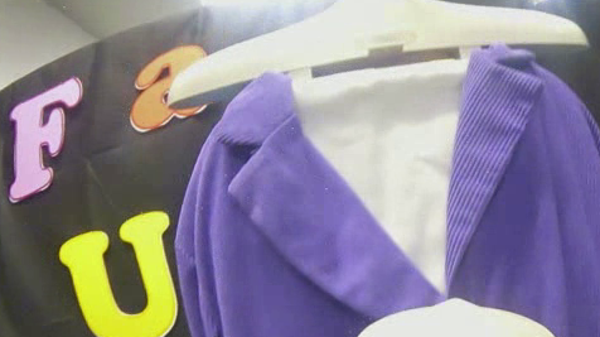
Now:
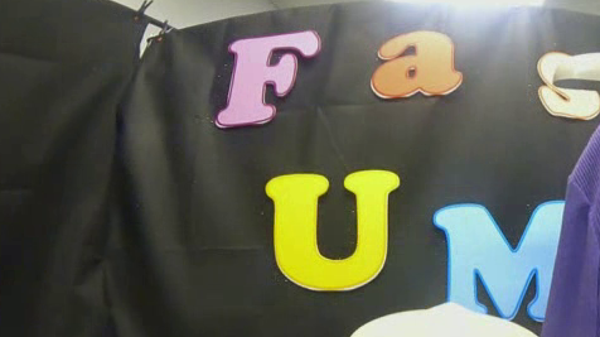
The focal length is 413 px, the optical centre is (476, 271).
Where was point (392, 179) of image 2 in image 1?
[162, 219]
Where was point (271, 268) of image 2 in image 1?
[88, 334]
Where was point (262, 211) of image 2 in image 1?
[63, 279]
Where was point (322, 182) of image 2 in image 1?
[102, 238]
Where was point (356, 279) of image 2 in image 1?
[158, 329]
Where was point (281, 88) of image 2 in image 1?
[54, 148]
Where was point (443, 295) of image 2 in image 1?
hidden
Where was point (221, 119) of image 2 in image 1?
[12, 193]
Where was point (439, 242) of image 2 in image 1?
hidden
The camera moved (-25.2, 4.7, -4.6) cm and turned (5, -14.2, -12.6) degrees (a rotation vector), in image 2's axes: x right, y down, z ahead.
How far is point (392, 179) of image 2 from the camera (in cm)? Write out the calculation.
Same point in image 1: (162, 219)
Lens distortion: too large to triangulate
Depth by eye ≈ 85.9 cm
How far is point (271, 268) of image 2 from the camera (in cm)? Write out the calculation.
Same point in image 1: (88, 334)
Lens distortion: too large to triangulate
Depth by eye ≈ 80.6 cm
